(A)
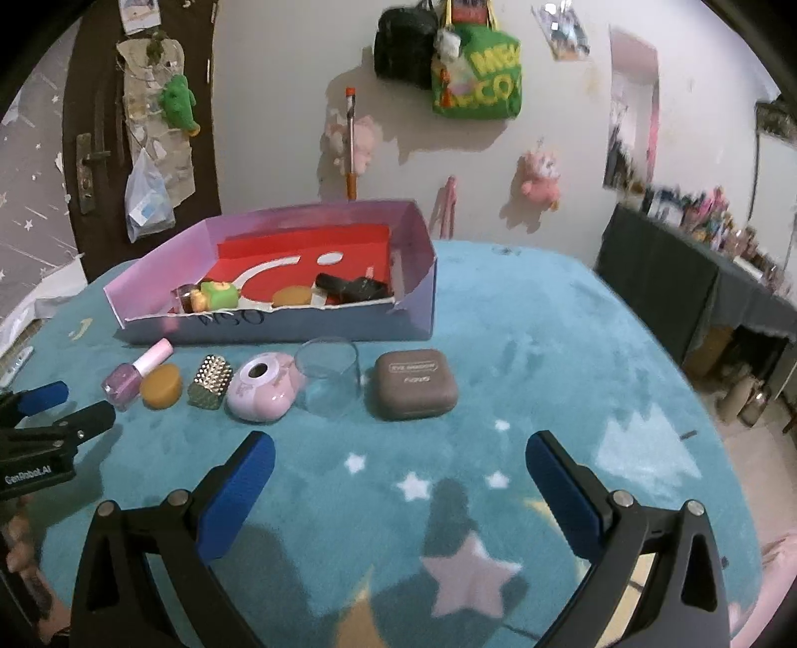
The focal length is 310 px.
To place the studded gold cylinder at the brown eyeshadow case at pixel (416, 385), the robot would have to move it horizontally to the right in the image.
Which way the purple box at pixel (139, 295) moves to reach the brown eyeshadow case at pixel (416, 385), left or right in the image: right.
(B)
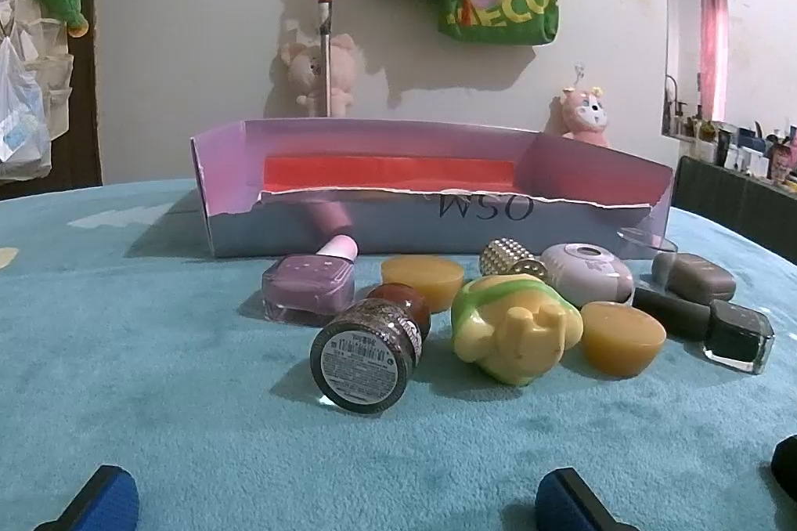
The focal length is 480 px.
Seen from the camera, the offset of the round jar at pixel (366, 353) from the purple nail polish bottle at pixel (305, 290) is 21 mm to the right, 24 mm down and 55 mm back.
